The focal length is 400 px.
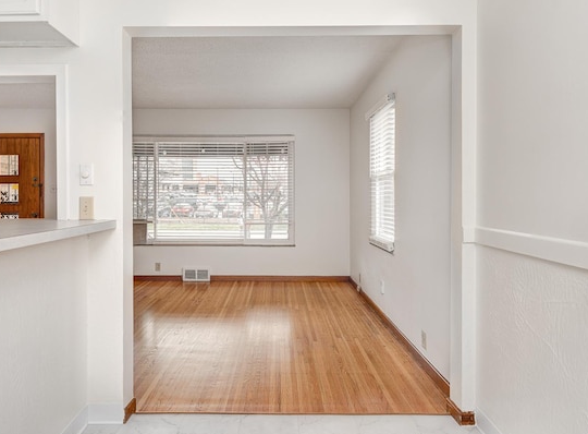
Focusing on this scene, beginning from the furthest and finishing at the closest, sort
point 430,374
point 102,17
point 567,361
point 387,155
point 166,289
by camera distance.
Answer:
point 166,289, point 387,155, point 430,374, point 102,17, point 567,361

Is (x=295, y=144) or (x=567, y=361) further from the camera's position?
(x=295, y=144)

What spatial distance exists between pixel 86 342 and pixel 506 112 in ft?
7.75

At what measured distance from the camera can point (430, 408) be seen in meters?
2.33

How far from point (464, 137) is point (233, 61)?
7.83 feet

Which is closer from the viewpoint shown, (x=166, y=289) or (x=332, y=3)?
(x=332, y=3)

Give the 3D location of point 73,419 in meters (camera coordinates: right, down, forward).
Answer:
(-1.08, 0.99, 1.95)

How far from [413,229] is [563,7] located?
72.7 inches

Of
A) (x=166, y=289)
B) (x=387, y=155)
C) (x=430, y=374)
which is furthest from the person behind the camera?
(x=166, y=289)

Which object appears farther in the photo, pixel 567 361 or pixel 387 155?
pixel 387 155

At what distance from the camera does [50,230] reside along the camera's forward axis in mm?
1417

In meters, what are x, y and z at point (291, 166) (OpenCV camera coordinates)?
(-0.04, -0.75, 5.86)

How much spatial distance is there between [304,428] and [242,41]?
9.06ft

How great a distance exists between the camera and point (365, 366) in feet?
9.48

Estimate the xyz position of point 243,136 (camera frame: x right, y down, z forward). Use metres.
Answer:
(-0.75, -1.18, 5.79)

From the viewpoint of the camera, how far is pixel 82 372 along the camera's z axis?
80.0 inches

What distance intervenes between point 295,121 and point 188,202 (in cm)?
198

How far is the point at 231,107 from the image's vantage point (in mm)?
5628

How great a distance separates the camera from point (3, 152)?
5583 millimetres

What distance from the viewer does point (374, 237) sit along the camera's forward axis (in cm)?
433

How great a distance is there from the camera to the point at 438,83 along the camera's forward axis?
253 centimetres

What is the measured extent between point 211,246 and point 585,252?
197 inches

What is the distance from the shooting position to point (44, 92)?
476 centimetres
